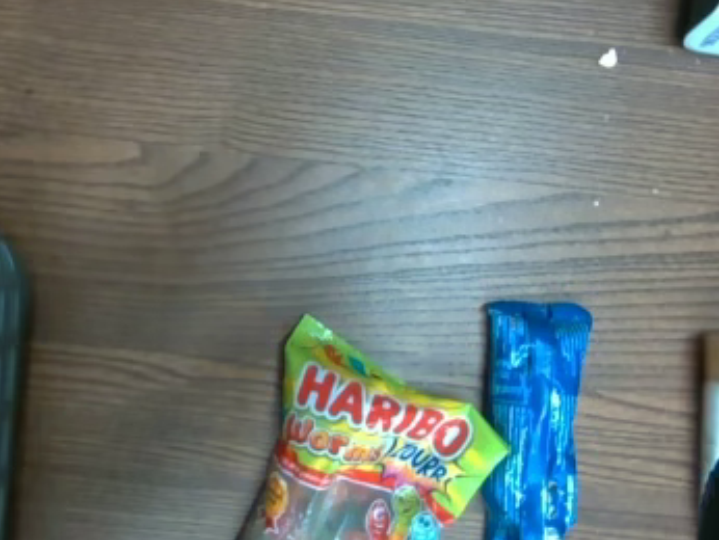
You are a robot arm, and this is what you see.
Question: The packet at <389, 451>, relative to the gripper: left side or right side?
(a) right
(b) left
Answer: a

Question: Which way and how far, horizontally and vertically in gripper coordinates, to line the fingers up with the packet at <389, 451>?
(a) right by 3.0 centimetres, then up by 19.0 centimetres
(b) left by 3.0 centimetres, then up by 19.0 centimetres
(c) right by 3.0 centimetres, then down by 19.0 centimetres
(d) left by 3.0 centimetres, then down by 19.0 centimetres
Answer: c

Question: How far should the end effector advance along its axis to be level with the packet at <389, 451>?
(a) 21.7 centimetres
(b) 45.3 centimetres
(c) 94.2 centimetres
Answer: a

